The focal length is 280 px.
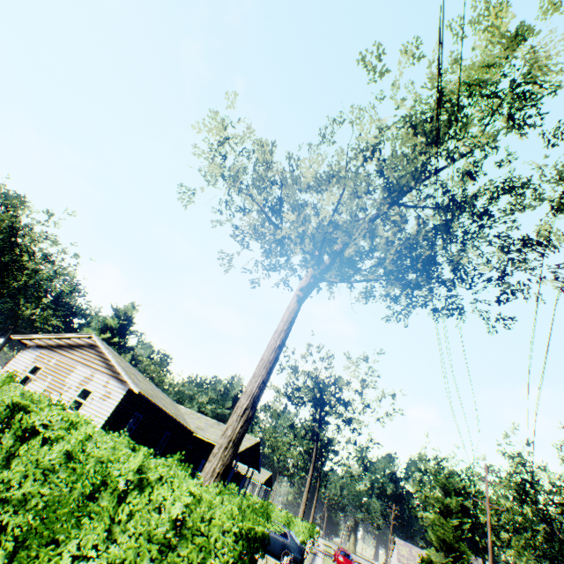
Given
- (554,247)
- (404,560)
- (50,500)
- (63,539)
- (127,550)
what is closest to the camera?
(127,550)

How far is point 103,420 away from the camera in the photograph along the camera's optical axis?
1711 cm

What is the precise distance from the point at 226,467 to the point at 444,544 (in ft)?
162

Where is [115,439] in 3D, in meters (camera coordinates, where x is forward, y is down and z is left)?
(5.34, 2.98, 3.16)

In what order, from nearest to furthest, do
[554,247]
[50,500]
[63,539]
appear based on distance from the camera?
1. [63,539]
2. [50,500]
3. [554,247]

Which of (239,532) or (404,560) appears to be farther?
(404,560)

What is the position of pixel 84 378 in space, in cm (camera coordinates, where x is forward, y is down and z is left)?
(1912, 654, 1342)

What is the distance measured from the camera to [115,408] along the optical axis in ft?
57.7

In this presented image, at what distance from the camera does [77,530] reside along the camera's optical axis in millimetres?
4293

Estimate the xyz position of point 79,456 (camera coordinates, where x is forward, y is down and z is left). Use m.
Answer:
(5.11, 3.17, 3.66)

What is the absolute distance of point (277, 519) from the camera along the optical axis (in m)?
31.9

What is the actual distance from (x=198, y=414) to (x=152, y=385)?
25.8ft

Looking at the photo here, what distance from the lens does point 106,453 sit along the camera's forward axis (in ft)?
16.9

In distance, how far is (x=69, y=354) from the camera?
20531 mm

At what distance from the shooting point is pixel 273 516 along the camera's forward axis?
3231 centimetres

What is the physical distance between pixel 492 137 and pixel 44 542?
44.3ft

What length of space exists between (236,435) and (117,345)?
216 feet

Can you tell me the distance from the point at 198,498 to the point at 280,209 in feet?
40.3

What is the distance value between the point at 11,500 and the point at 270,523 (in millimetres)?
4388

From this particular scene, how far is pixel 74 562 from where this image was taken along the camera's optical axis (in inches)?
164

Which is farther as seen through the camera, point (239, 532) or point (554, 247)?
point (554, 247)

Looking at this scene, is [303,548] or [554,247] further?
[303,548]

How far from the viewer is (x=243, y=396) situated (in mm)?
8375
